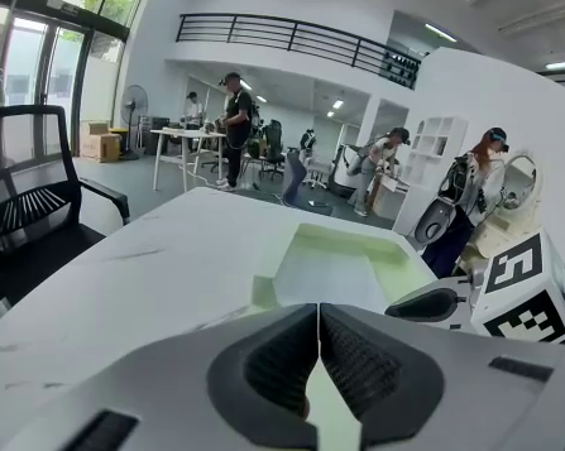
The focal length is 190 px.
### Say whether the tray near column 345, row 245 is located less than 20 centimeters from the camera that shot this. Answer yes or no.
no

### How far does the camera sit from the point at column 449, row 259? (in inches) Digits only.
58

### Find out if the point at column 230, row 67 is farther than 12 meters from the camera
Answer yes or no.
no

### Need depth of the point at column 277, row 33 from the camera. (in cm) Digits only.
354

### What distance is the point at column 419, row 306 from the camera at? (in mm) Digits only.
193

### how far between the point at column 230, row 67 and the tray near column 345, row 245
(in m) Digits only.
6.92

